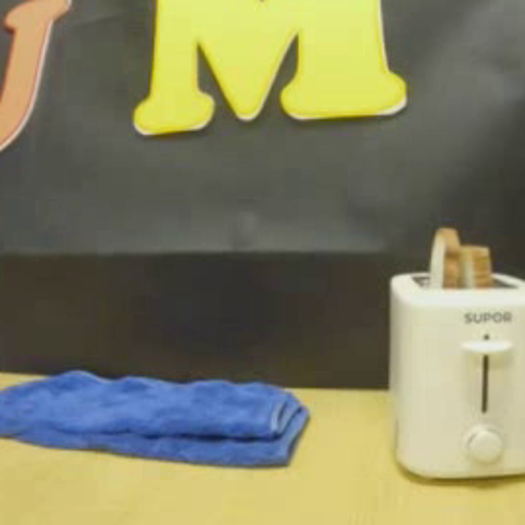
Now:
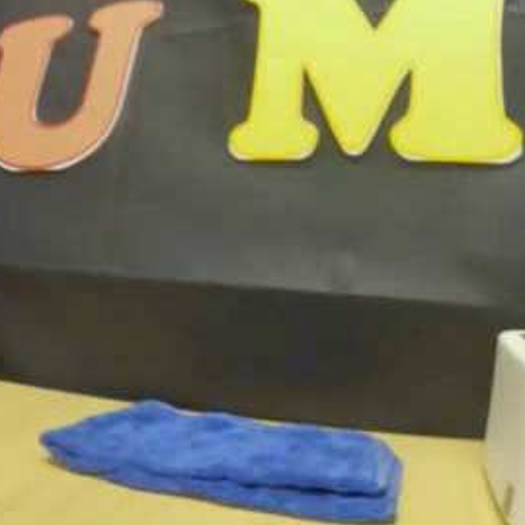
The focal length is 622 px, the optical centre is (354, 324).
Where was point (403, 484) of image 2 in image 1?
[304, 431]
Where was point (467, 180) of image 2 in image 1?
[356, 134]
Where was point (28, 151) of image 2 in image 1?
out of view
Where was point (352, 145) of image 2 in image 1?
[246, 111]
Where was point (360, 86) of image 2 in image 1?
[250, 55]
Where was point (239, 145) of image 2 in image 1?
[143, 121]
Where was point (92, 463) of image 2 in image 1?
[7, 426]
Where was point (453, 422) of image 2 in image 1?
[368, 375]
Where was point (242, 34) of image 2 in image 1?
[142, 17]
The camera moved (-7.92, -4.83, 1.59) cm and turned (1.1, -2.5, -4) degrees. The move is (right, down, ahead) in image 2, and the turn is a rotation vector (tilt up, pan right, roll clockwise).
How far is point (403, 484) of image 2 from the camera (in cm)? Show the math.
Same point in image 1: (304, 431)
Lens distortion: too large to triangulate
Depth by eye ≈ 60.2 cm
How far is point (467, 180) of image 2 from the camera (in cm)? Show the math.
Same point in image 1: (356, 134)
Lens distortion: too large to triangulate
Depth by eye ≈ 68.5 cm
